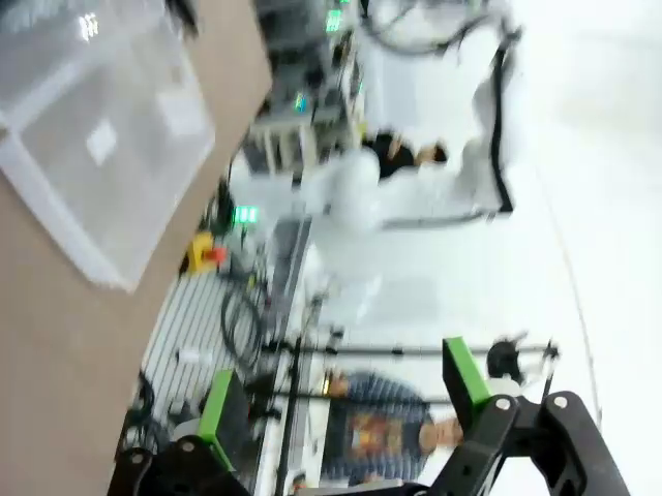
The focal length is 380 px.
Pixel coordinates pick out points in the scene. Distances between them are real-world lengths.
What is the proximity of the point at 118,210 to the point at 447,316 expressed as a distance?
8.350ft

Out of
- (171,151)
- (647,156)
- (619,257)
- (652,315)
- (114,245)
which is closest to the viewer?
(114,245)

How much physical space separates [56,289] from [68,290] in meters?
0.019

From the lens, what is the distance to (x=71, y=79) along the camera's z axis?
0.860ft

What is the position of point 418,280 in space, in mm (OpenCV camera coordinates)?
(680, 218, 2917)

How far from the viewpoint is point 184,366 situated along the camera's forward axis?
0.754 metres

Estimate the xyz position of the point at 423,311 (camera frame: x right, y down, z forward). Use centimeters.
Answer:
(68.0, 43.7, 273.0)

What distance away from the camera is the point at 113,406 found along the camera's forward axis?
15.49 inches

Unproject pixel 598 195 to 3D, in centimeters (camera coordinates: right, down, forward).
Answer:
(254.4, -54.7, 293.9)

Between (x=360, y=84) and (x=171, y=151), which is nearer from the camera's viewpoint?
(x=171, y=151)

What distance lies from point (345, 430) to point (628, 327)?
7.379 ft

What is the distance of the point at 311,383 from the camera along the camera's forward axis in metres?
1.202

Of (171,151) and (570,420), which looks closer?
(570,420)

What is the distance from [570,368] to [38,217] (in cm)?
276.1

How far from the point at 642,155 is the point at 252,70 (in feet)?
14.373

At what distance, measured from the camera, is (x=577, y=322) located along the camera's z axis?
2.291 metres

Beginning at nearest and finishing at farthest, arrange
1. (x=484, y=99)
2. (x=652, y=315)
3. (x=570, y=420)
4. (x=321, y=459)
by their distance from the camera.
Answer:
(x=570, y=420) < (x=484, y=99) < (x=321, y=459) < (x=652, y=315)

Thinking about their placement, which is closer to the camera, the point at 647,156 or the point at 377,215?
the point at 377,215

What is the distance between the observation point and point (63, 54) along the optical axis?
30.5 centimetres

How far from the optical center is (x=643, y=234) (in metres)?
2.541

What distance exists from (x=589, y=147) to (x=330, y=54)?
306.1 cm

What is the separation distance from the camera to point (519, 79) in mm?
602

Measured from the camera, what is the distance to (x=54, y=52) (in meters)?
0.292
